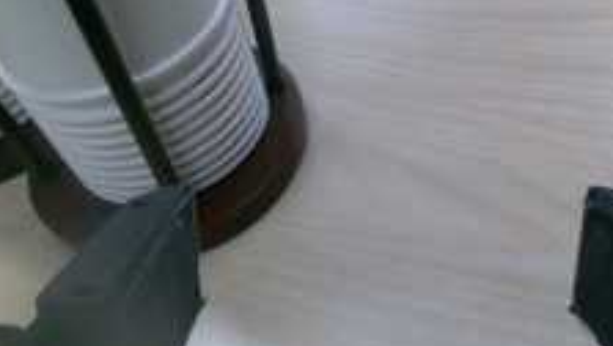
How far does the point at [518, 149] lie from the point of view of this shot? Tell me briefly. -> About 20.7 cm.
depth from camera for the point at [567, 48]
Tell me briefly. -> Looks like 23.5 cm.
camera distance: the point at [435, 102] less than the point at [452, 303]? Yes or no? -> No.
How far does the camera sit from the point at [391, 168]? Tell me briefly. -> 21.2 cm.
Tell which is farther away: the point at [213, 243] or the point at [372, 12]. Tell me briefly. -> I think the point at [372, 12].
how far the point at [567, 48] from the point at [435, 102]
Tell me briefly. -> It comes to 6.0 cm.
